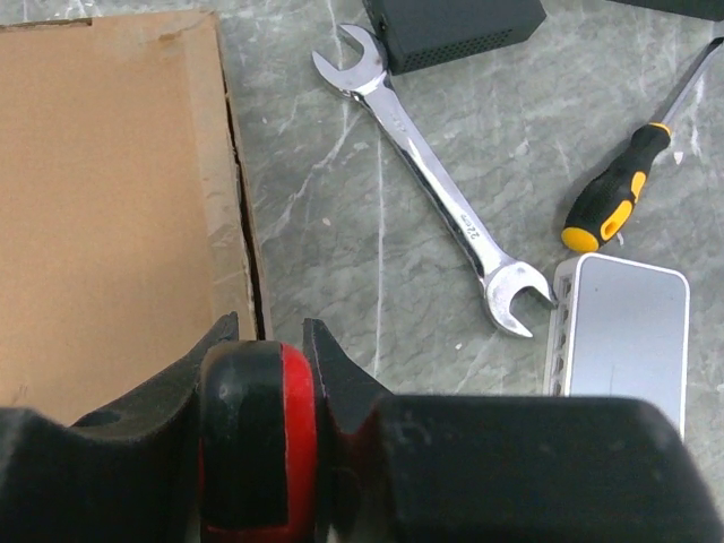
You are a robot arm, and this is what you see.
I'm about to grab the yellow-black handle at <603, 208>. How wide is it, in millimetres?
approx. 25 millimetres
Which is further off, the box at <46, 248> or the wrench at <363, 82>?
the wrench
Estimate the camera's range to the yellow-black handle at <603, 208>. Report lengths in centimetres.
approx. 28.2 centimetres
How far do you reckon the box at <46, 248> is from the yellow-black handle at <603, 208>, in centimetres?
approx. 30.1 centimetres
